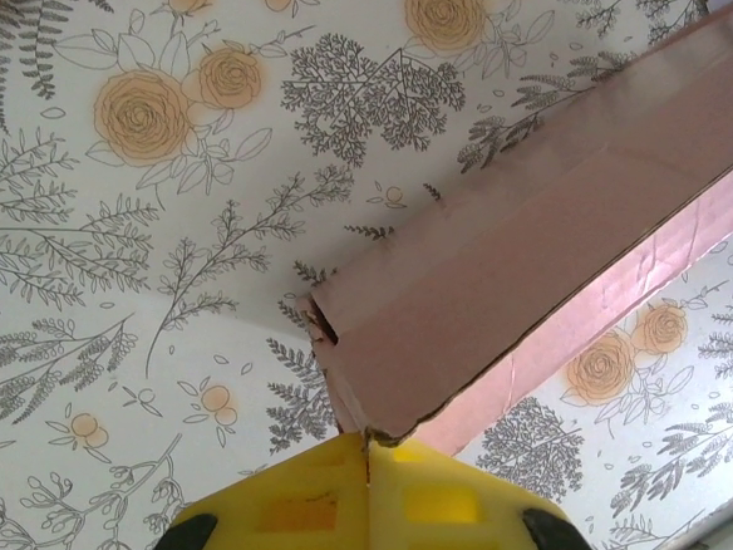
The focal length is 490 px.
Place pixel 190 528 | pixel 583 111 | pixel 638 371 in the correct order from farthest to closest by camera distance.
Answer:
pixel 638 371 → pixel 583 111 → pixel 190 528

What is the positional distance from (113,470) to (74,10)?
0.201 meters

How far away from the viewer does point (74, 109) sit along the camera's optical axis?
20.6cm

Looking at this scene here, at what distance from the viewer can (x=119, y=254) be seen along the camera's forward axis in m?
0.213

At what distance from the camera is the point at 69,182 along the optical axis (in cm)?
20.8

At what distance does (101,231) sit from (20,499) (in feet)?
0.405

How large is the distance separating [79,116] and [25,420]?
0.134 metres

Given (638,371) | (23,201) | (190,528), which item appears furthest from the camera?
(638,371)

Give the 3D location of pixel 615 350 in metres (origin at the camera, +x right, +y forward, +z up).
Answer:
(0.131, 0.258, -0.040)

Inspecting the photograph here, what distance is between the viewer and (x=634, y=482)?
0.868ft

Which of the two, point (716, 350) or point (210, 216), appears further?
point (716, 350)

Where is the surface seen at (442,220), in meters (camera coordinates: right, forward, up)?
(0.034, 0.219, 0.024)

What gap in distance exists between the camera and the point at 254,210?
0.222 meters

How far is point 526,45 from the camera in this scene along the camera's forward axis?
24.0 cm

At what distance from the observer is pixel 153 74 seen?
211 mm

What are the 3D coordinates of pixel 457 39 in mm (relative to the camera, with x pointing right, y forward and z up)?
(43, 233, 112)

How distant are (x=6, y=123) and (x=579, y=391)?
11.63 inches

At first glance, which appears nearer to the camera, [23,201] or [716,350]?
[23,201]

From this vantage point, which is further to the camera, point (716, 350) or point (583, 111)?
point (716, 350)

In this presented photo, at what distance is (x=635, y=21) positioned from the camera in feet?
0.816

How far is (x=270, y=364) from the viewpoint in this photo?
0.227 meters

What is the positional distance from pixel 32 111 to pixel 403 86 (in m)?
0.162

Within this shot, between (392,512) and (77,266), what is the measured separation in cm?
19.8
